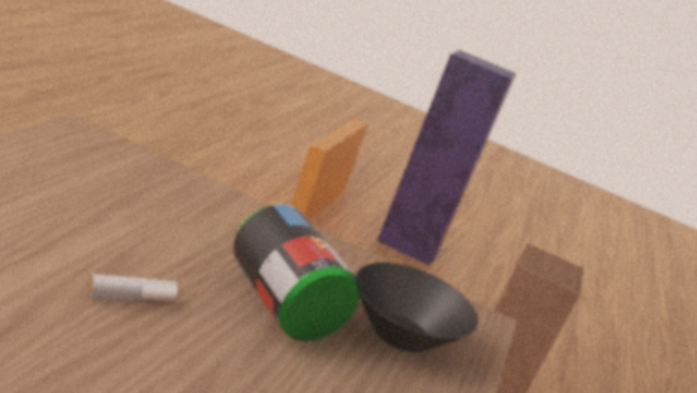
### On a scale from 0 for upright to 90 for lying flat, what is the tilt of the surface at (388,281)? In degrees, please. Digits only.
38

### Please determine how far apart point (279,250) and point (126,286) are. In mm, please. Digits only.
124

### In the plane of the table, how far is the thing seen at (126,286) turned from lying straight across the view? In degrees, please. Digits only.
21

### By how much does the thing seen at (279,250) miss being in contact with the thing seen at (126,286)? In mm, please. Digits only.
64

